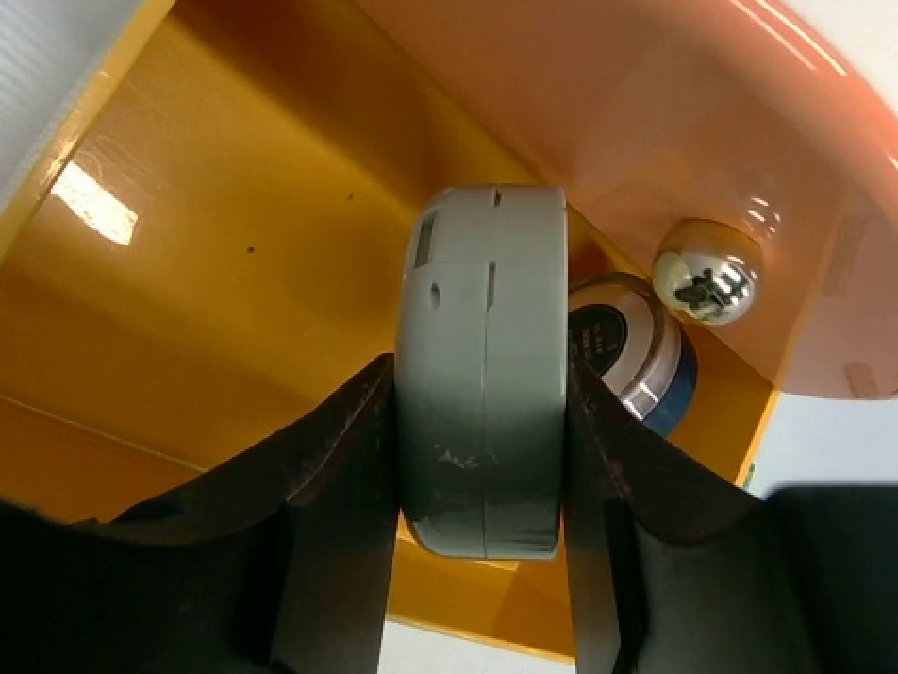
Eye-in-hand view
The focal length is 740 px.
The open yellow drawer seen at (199, 201) or the blue compact seen at (642, 357): which one is nearer the camera?
[a] the open yellow drawer [b] the blue compact

a

From end to end, how long is the round sage compact seen at (482, 318)?
[a] 11.9cm [b] 6.7cm

b

What's the spatial distance between the open yellow drawer seen at (199, 201) and the blue compact seen at (642, 357)?
[a] 13.3cm [b] 7.7cm [c] 23.1cm [d] 39.9cm

a

Please work out how wide the round sage compact seen at (482, 318) is.
[a] 5.4cm [b] 2.8cm

b

How far away does the round sage compact seen at (482, 318) sit from the point where this was shot?
[a] 7.7cm [b] 12.3cm [c] 4.9cm [d] 19.6cm

b

